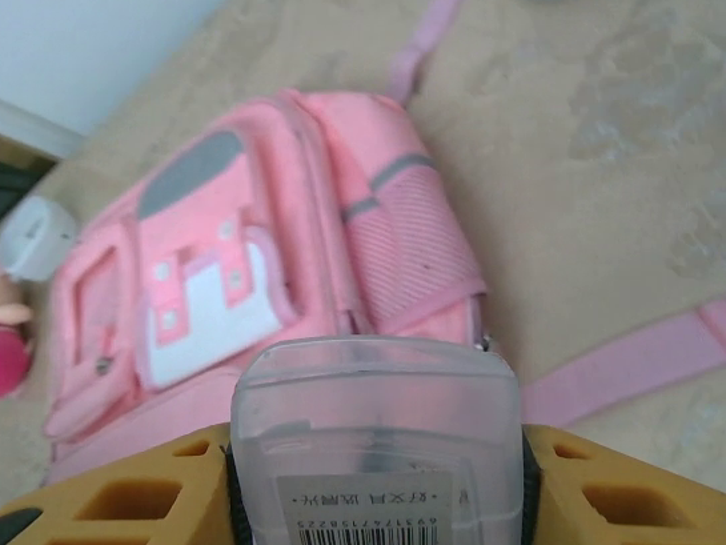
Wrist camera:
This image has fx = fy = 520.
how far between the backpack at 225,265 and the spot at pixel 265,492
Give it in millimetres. 248 millimetres
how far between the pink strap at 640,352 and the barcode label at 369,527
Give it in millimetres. 207 millimetres
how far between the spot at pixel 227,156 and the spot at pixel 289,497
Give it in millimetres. 301 millimetres
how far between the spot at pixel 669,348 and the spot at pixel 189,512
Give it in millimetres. 230 millimetres
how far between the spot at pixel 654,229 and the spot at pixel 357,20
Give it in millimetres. 291 millimetres
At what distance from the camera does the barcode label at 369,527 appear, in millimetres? 75 millimetres
